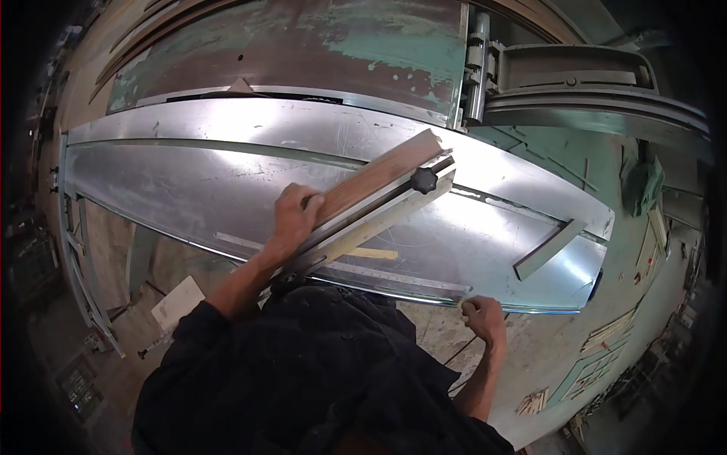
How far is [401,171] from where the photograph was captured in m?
0.457

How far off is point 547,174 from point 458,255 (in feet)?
1.063

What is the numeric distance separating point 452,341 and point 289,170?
1769 mm

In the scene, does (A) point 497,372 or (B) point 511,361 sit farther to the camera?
(B) point 511,361

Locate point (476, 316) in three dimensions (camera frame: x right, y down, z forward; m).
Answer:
(0.237, 0.191, 0.430)

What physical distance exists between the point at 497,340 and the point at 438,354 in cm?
155.1

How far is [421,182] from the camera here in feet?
1.255

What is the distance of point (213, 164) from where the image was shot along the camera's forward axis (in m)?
0.476

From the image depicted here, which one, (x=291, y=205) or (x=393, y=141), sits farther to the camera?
(x=393, y=141)

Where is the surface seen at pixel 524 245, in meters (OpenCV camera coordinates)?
(0.417, 0.049, 0.504)

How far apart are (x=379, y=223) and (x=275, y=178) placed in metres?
0.248

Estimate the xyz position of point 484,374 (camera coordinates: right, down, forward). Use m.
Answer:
(0.245, 0.301, 0.358)

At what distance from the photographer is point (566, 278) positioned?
508 mm

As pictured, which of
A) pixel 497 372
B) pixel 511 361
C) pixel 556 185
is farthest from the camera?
pixel 511 361

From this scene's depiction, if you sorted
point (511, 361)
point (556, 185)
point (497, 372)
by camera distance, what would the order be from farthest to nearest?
point (511, 361) > point (556, 185) > point (497, 372)

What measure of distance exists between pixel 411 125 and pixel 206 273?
168.2 centimetres

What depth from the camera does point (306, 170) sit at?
47.6 centimetres

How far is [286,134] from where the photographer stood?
0.461m

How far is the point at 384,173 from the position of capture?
0.460 metres

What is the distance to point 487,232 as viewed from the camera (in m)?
0.496

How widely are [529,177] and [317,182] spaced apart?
0.507 m

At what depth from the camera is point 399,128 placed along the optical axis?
0.454 m
